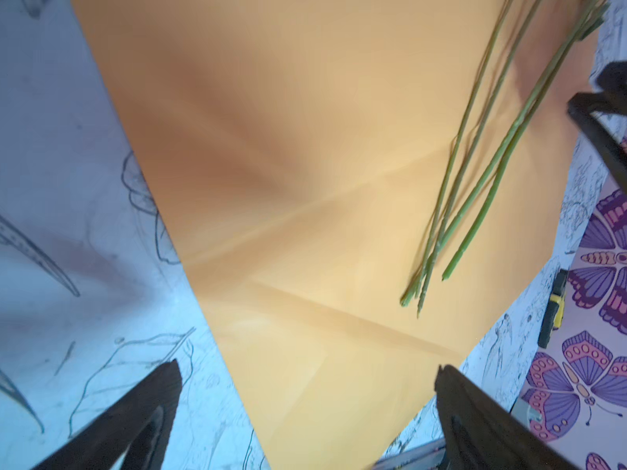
Q1. Estimate the true distance between the spot at (555, 328) and the spot at (605, 312). Reply in plain English.
A1. ~94 mm

Q2. How far off is the spot at (585, 18) from whoever took this picture? Reply in plain English.
A2. The camera is 308 mm from the spot at (585, 18).

Q3. What's the camera depth reading for the spot at (233, 385)? Reply in plain English.
A3. Roughly 151 mm.

Q4. Need depth of the spot at (555, 328) from the camera. Reply in plain English.
A4. That's 651 mm.

